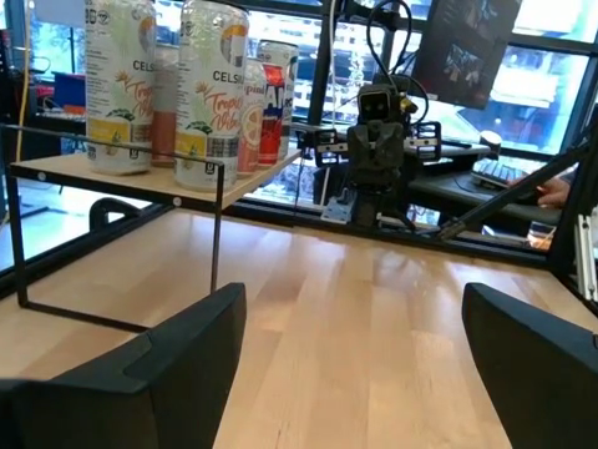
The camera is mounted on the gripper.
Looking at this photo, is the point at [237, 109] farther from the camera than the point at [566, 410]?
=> Yes
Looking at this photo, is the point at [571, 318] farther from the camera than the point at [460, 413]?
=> Yes
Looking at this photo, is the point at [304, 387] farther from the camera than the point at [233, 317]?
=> Yes
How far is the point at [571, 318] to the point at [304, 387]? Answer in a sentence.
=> The distance is about 424 mm.
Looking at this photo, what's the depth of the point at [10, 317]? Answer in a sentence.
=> I'd say 398 mm.
